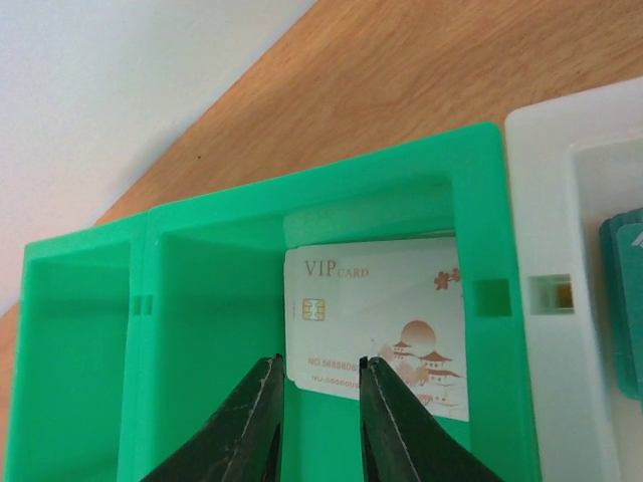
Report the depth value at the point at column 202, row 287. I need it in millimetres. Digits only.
148
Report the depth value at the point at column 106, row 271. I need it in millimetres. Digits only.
235
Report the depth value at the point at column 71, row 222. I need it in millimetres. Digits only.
333
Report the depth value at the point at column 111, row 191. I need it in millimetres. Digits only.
312
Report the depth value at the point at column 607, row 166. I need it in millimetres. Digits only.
72
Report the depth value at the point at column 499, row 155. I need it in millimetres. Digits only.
76
